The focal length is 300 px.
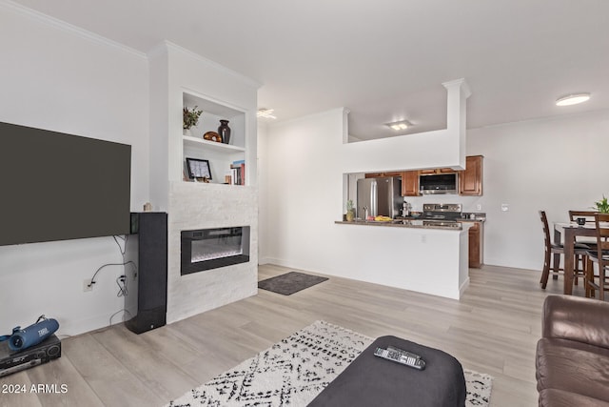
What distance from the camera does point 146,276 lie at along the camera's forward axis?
2781 mm

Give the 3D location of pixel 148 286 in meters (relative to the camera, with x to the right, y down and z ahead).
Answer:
(-1.47, 0.78, 2.80)

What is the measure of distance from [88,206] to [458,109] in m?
4.16

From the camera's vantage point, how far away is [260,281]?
4.55 metres

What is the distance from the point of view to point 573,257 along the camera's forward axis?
3707 millimetres

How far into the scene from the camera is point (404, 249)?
4305 millimetres

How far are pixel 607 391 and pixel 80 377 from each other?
9.81ft

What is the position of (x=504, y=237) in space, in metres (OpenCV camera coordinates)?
(3.82, 0.65, 5.66)

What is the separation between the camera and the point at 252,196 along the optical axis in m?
3.83

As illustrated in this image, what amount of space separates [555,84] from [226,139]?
13.9ft

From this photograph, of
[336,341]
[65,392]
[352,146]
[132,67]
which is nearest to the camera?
[65,392]

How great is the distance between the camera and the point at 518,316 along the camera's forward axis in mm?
3217

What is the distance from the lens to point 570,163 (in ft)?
16.5

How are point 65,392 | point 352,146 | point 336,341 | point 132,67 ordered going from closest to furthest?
point 65,392 < point 336,341 < point 132,67 < point 352,146

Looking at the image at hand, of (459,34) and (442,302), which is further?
(442,302)

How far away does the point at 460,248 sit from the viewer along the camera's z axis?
388 cm

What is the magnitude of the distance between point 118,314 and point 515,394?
136 inches

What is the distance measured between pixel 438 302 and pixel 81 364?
3.63m

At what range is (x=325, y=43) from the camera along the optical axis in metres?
2.92

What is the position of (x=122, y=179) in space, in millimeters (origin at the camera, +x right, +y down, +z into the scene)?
(-1671, -218, 2717)

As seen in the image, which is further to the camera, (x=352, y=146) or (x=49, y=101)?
(x=352, y=146)

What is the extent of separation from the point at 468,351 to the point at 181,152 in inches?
128

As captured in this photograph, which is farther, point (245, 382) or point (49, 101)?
point (49, 101)
